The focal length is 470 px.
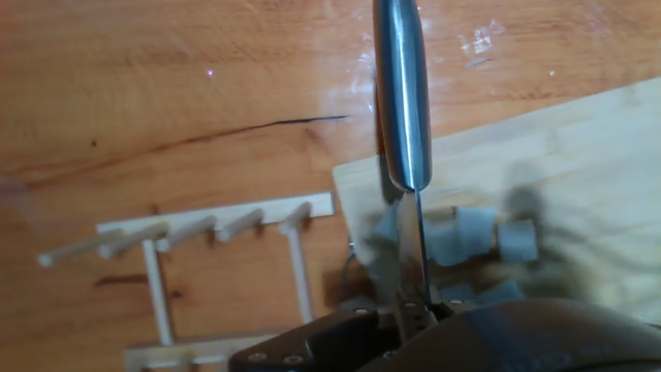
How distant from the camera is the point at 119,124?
424 millimetres

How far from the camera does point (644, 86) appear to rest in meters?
0.356

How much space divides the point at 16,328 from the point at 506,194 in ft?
1.544

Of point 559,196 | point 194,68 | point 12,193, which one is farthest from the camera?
point 12,193

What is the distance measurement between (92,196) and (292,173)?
189mm

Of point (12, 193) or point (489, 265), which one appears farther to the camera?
point (12, 193)

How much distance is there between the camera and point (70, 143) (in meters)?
0.431

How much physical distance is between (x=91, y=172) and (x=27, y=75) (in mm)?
106

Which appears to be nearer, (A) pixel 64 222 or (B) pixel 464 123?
(B) pixel 464 123

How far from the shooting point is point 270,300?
425 millimetres

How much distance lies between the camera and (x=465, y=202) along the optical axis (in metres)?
0.382

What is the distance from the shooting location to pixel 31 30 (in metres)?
0.426

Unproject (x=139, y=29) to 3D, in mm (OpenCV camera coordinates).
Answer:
(-174, -140, 415)

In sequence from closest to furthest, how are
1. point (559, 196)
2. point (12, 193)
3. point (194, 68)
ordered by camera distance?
1. point (559, 196)
2. point (194, 68)
3. point (12, 193)

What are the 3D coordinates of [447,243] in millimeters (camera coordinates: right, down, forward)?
(89, 45, 377)

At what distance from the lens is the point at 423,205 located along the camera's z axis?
38.5 centimetres

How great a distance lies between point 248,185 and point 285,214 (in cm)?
4.4

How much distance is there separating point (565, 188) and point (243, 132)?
272 millimetres

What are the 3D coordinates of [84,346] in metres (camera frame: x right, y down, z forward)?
(-0.240, 0.151, 0.446)

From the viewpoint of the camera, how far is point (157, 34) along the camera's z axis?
414 mm

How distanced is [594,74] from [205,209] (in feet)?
1.137

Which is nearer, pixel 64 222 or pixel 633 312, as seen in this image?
pixel 633 312

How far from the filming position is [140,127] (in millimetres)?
422
